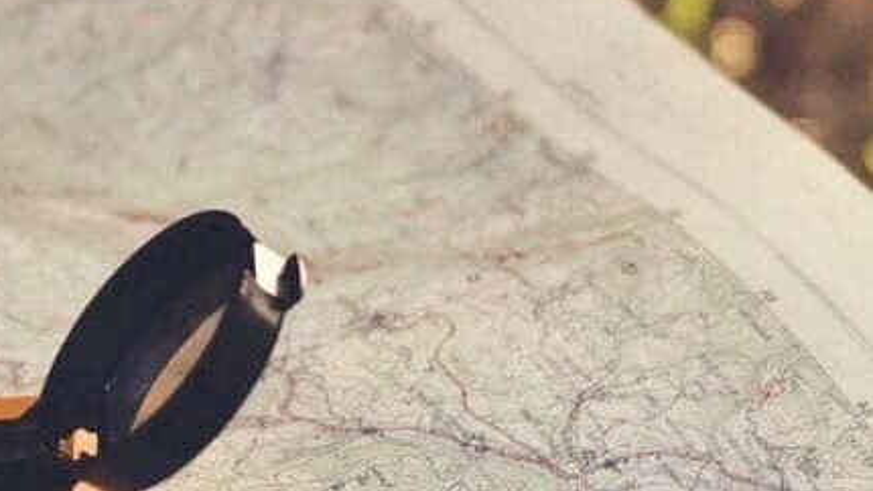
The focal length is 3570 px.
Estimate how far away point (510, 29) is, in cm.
76.5
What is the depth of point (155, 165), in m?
0.75
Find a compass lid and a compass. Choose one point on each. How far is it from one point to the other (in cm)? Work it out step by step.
Compass lid: at (167, 349), depth: about 62.1 cm
Compass: at (7, 443), depth: about 62.1 cm
Difference across the image: about 3.2 cm
Depth difference = 62.1 - 62.1 = 0.0 cm
Distance = sqrt(difference across the image^2 + depth difference^2) = sqrt(3.2^2 + 0.0^2) = 3.2 cm
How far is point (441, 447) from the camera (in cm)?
65.5
